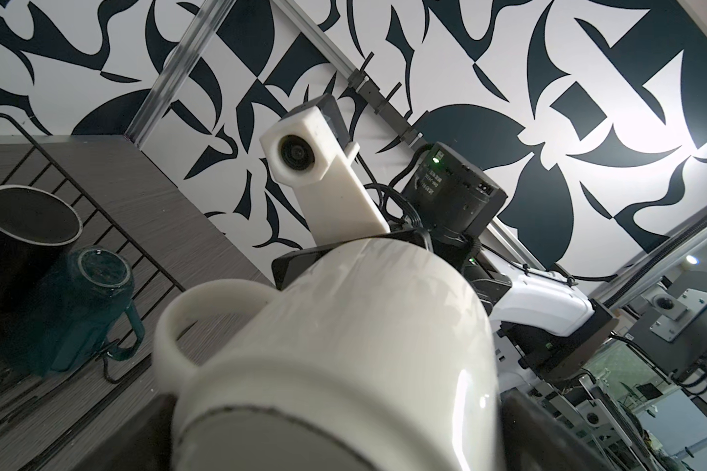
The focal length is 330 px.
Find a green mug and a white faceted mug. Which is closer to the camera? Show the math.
Green mug: pixel (68, 313), depth: about 29.8 cm
White faceted mug: pixel (388, 347), depth: about 7.4 cm
Depths: 7.4 < 29.8
Closer: white faceted mug
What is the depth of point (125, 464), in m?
0.071
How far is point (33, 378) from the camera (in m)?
0.342
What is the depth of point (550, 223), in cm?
75.4
